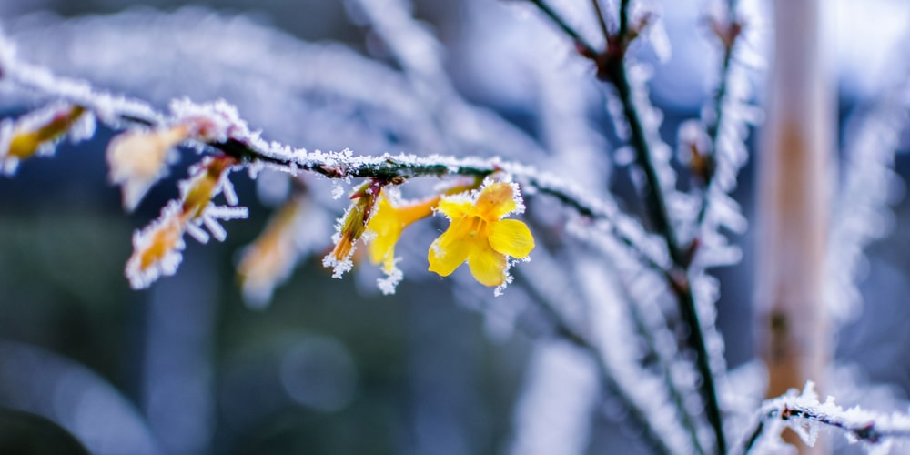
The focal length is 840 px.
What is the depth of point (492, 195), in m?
0.14
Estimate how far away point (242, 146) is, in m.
0.14
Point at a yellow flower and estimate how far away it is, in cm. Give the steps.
Pixel: (481, 234)
Opposite edges: (441, 275), (519, 195)
Size in pixels = sqrt((519 - 441)^2 + (275 - 195)^2) = 112 px
Actual size: about 2.0 cm
Depth = focal length * actual size / size in pixels = 840 * 2.0 / 112 = 15.0 cm
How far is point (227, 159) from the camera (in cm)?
14.2
